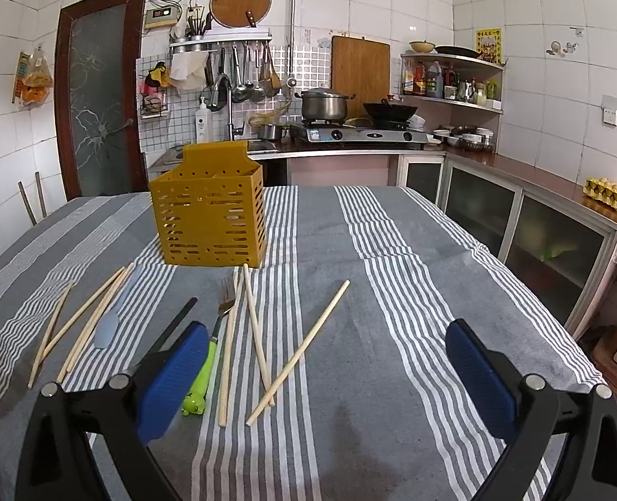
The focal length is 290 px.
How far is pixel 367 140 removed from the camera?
4.342 ft

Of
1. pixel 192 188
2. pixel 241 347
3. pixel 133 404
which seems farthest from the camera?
pixel 192 188

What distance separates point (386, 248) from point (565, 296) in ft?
3.52

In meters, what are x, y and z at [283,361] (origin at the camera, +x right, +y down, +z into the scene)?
(-0.024, 0.102, 0.252)

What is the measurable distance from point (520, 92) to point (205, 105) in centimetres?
196.1

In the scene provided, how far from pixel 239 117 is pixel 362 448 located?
5.492ft

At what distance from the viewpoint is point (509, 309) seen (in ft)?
0.93

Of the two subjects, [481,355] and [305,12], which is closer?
[481,355]

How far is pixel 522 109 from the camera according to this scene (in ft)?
4.24

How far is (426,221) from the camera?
0.51m

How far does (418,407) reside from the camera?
0.646 ft

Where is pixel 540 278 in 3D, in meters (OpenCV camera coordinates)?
(1.043, 0.140, 0.986)

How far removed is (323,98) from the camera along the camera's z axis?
128.8 centimetres

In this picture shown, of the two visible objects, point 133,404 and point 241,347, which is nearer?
point 133,404

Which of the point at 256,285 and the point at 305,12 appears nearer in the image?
the point at 256,285

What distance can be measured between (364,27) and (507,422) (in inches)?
82.52

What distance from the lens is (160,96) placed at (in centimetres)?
128.7

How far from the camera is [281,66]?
1.46 m

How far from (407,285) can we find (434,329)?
80 mm

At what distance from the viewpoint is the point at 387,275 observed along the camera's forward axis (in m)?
0.37

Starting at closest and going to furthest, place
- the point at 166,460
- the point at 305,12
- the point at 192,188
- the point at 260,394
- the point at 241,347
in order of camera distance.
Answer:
the point at 166,460 < the point at 260,394 < the point at 241,347 < the point at 192,188 < the point at 305,12

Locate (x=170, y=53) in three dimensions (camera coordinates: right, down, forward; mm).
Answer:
(-811, -1112, 1220)

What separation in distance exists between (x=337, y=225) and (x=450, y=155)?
4.044 feet
